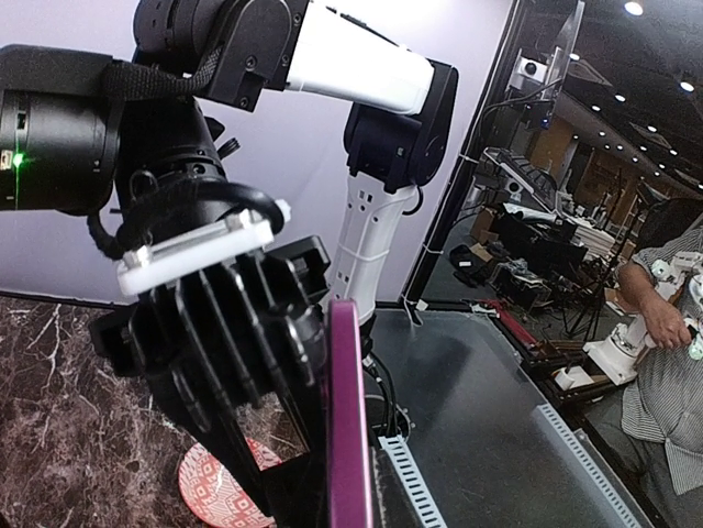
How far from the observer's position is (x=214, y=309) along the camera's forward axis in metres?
0.065

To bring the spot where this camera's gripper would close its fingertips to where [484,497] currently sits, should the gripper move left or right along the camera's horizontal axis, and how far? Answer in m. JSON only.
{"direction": "right", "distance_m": 0.199}

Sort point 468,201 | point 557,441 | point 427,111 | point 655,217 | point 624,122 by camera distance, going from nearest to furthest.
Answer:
1. point 427,111
2. point 557,441
3. point 468,201
4. point 655,217
5. point 624,122

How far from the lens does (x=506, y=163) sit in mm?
634

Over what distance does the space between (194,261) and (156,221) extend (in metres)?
0.020

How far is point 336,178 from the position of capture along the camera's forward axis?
655 mm

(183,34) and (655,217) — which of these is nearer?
(183,34)

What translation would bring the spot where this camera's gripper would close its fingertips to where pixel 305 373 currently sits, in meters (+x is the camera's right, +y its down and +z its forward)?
(-0.009, -0.035, -0.029)

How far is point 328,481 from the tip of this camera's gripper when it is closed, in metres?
0.032

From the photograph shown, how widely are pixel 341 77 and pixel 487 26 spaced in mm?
541

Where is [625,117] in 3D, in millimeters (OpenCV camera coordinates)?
(3799, -1988, 3801)

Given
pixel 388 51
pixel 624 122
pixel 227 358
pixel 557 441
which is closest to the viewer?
pixel 227 358

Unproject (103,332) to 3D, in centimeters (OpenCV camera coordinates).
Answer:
(-8.8, 2.5, 11.9)

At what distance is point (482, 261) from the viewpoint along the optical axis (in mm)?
3242

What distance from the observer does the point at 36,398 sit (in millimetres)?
358

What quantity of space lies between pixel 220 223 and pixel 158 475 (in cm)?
40.8

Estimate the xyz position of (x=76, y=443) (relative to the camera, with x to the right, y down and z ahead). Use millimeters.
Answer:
(-318, 212, 337)

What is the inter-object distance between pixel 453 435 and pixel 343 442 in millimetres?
554

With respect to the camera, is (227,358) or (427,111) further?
(427,111)

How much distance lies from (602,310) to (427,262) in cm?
364.6

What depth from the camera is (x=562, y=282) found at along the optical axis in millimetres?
3227

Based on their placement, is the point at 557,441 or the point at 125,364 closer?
the point at 125,364

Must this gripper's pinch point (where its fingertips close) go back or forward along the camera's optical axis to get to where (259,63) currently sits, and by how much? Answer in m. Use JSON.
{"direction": "forward", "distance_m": 0.057}

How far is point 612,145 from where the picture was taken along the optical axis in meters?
3.989

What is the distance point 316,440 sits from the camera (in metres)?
0.152

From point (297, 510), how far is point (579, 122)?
18.545ft

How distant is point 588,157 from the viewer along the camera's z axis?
13.975 ft
